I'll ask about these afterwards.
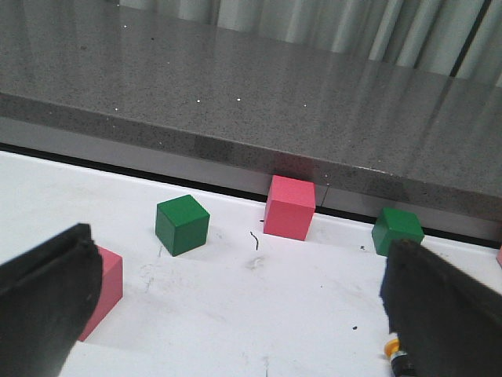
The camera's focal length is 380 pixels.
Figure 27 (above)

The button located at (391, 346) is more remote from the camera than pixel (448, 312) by 321 millimeters.
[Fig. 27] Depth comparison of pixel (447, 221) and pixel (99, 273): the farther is pixel (447, 221).
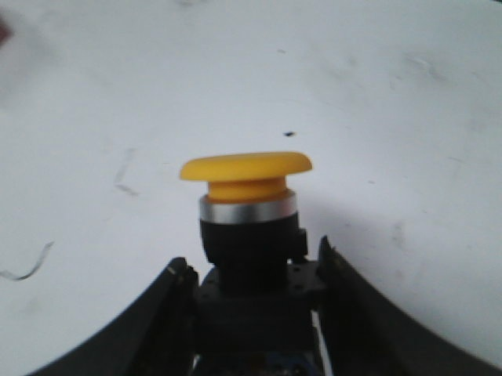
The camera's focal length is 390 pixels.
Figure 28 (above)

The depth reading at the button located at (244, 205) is 98 millimeters.
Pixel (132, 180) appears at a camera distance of 261 millimeters.
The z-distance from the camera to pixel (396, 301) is 214 millimeters.
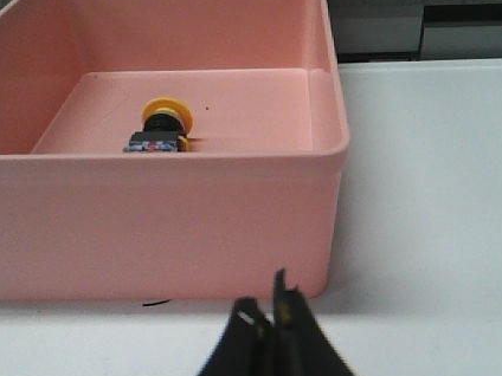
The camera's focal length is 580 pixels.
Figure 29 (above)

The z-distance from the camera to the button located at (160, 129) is 423 millimeters.
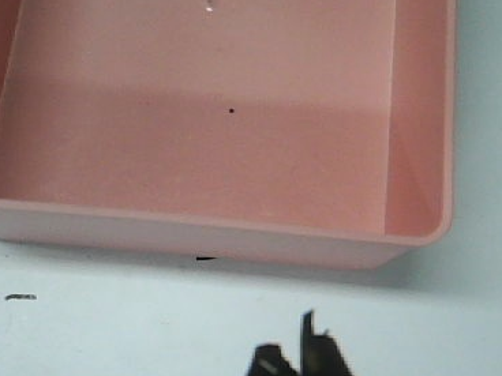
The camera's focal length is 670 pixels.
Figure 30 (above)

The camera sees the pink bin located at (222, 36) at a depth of 401 millimeters.
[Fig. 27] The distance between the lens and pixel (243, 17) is 1055 millimeters.
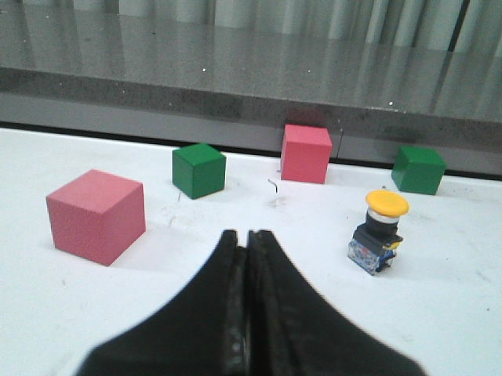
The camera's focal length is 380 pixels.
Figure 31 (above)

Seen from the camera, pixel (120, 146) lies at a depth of 570 millimeters.
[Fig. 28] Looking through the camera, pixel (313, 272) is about 100 millimeters away.
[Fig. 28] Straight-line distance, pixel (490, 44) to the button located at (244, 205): 205 millimeters.
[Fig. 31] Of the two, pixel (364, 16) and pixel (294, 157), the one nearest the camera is pixel (294, 157).
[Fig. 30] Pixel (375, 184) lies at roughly 373 millimeters from the camera.
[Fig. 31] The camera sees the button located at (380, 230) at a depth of 357 millimeters.
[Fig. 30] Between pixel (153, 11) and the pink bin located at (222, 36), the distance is 44 millimeters.
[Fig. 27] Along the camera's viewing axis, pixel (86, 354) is 352 millimeters out.
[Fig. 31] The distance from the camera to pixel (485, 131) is 544 millimeters.
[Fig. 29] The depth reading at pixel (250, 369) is 85 millimeters.
